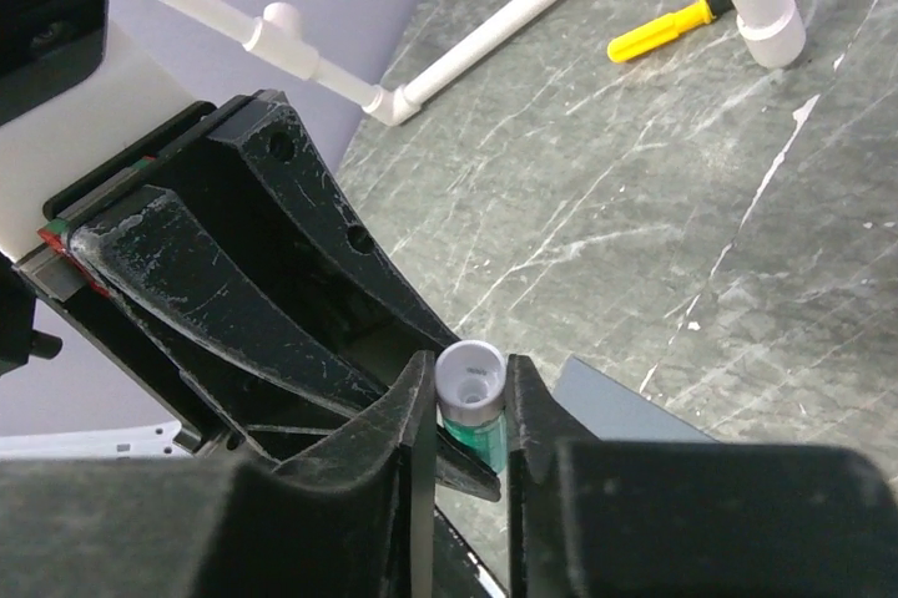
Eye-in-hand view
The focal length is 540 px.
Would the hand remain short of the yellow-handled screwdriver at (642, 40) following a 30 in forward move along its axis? no
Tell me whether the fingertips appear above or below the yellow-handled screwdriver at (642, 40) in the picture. below
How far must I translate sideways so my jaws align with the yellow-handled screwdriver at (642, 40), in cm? right by 12.0 cm
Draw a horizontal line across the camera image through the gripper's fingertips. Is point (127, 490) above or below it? below
